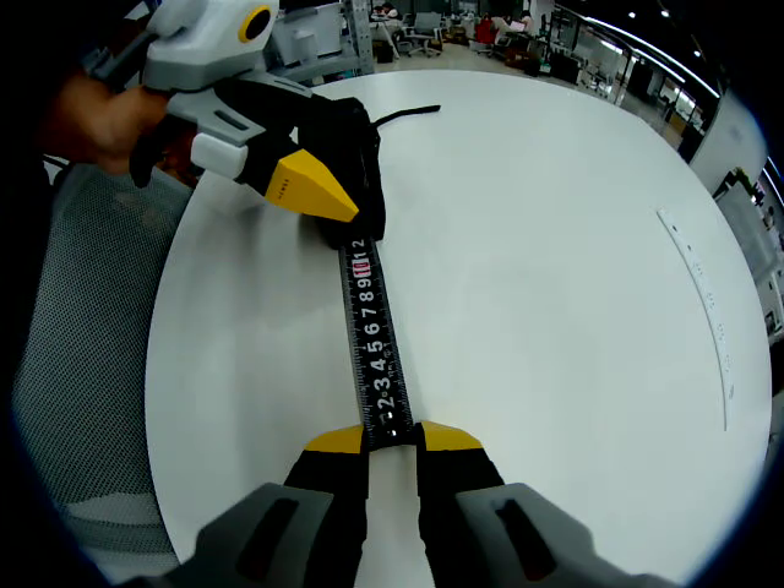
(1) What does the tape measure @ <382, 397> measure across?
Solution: Around 2.3 cm across.
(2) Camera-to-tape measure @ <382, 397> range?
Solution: 11.5 cm.
